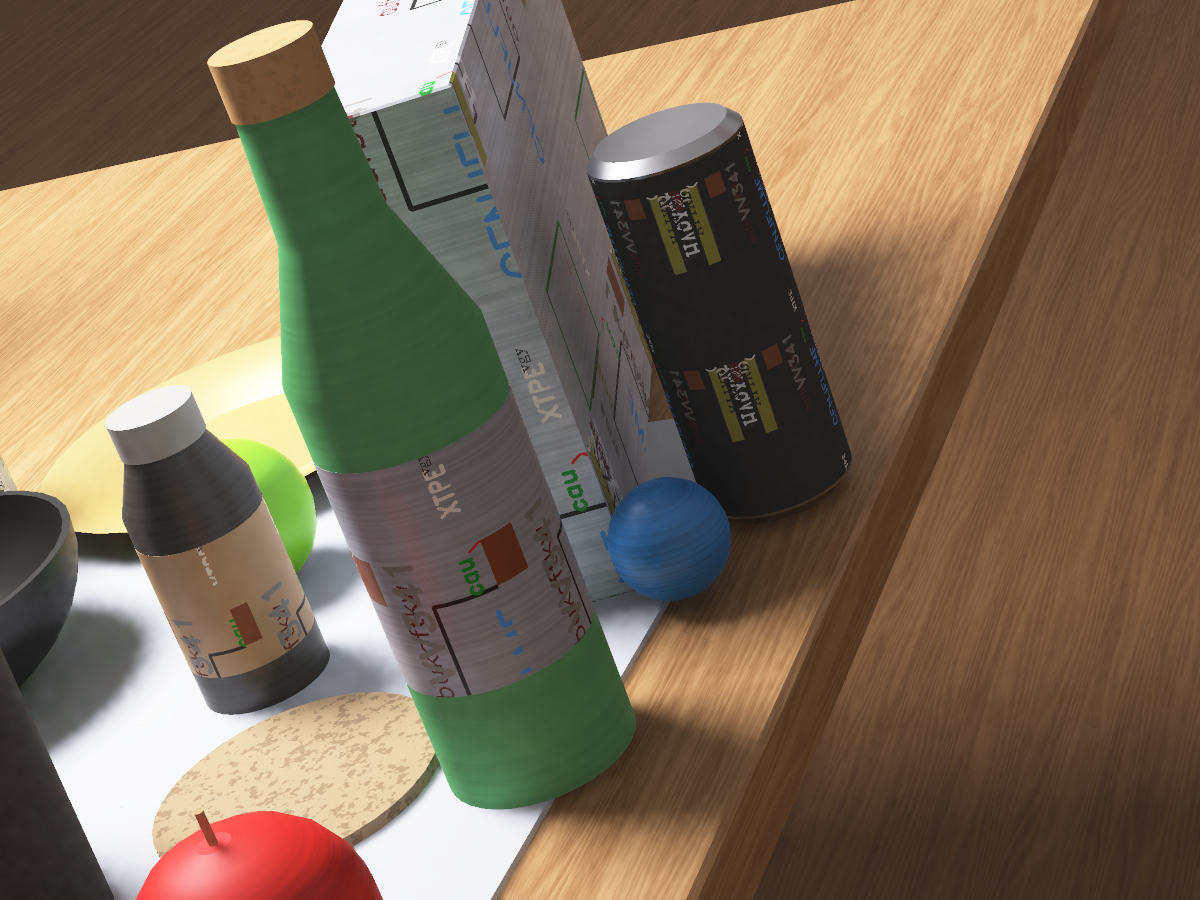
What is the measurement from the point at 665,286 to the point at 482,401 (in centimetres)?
13.3

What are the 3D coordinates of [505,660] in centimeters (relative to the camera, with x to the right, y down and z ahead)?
(-2.7, 6.0, 74.2)

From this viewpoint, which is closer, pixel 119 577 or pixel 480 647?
pixel 480 647

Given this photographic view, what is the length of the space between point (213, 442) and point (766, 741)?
0.219 metres

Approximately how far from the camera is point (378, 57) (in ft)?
2.781

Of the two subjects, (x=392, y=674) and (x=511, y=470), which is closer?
(x=511, y=470)

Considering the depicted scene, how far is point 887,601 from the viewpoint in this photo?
2156 mm

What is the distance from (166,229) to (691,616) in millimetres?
677

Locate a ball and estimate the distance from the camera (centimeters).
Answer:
(669, 538), 82.2 centimeters

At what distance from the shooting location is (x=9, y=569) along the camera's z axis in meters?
1.000

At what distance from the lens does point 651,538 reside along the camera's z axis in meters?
0.822

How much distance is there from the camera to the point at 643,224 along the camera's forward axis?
829 millimetres

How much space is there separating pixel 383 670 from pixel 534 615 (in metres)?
0.141

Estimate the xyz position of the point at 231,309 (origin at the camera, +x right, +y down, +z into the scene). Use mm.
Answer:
(-180, -68, 1272)

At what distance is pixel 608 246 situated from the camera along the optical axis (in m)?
1.003

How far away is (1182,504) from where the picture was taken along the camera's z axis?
84.19 inches

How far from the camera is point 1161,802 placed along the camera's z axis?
178.5cm

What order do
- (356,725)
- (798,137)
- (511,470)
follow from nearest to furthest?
1. (511,470)
2. (356,725)
3. (798,137)
